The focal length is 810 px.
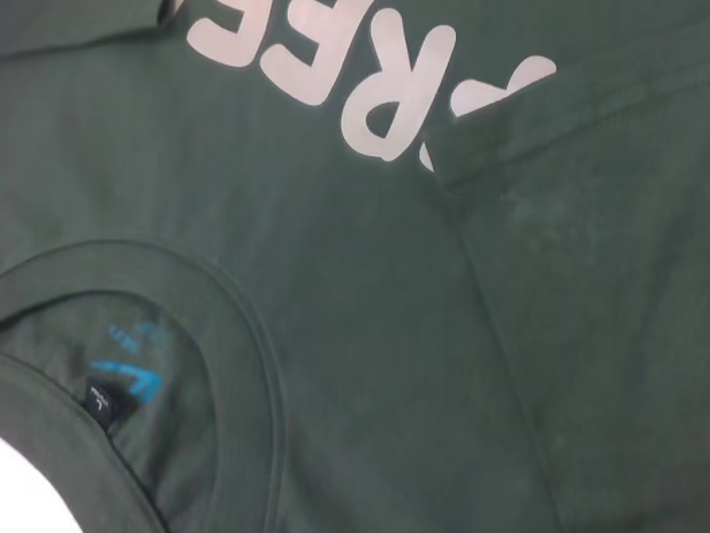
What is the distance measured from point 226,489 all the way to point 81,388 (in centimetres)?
7.4

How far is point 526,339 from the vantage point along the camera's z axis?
9.75 inches

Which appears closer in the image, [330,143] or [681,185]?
[681,185]

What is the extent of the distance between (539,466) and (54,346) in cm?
18.9

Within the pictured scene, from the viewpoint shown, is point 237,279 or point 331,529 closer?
point 331,529

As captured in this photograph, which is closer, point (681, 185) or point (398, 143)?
point (681, 185)

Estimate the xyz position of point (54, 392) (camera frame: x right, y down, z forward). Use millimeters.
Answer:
(-112, 47, 309)

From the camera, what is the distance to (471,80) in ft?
0.916

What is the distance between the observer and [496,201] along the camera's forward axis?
26.4cm

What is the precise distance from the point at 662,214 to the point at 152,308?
0.180 meters

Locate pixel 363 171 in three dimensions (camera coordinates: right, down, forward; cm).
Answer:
(0.3, -3.4, 28.8)

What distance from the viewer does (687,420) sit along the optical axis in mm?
224

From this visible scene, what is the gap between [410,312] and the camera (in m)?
0.265

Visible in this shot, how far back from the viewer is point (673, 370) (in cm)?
22.9

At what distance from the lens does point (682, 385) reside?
0.227 metres

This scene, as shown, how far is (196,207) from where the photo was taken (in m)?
0.312

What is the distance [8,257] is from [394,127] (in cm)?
16.9

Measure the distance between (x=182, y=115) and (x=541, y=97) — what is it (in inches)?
5.66

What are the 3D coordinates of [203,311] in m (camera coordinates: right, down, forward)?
(-0.054, 0.016, 0.295)

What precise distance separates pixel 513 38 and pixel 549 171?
0.051m

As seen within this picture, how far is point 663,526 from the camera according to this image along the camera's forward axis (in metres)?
0.219
